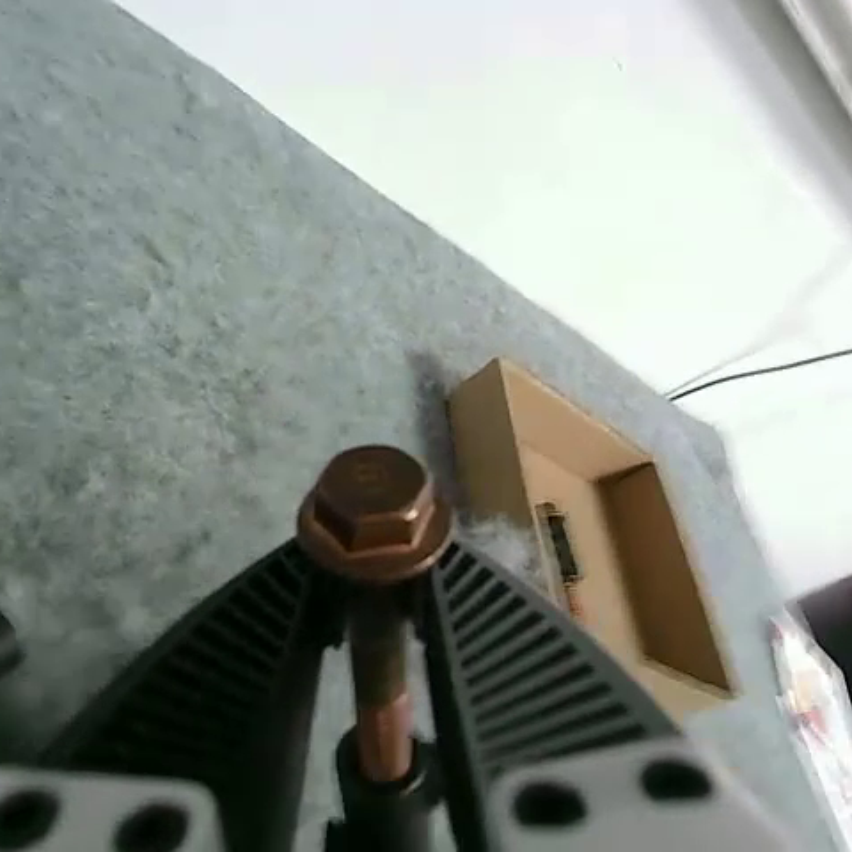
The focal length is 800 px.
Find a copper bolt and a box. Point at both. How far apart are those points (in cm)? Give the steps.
Copper bolt: at (373, 522), depth: about 10.9 cm
Box: at (631, 554), depth: about 48.4 cm
Difference across the image: about 15.8 cm
Depth difference = 48.4 - 10.9 = 37.5 cm
Total distance = sqrt(difference across the image^2 + depth difference^2) = sqrt(15.8^2 + 37.5^2) = 40.7 cm
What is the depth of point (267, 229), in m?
0.400
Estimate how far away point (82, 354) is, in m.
0.269
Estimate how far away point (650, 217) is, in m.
0.582
